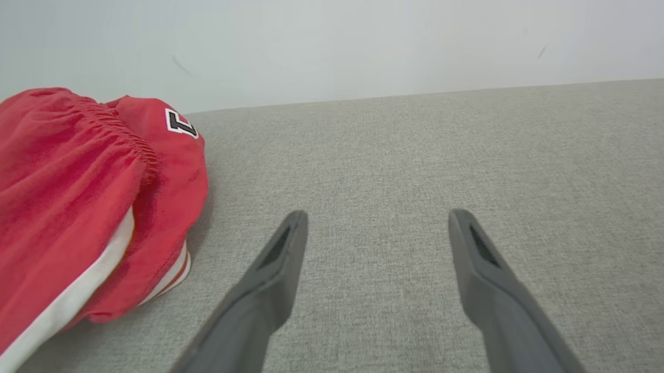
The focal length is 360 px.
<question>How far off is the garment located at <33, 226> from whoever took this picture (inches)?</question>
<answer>6.7 in.</answer>
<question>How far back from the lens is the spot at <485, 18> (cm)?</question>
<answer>50.3 cm.</answer>
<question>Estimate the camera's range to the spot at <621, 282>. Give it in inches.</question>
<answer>6.0 in.</answer>
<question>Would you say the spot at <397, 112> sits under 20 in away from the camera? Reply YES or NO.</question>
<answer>YES.</answer>
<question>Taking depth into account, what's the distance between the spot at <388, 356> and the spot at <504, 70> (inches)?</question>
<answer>20.8 in.</answer>
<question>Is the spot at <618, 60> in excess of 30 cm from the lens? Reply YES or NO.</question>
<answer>YES.</answer>
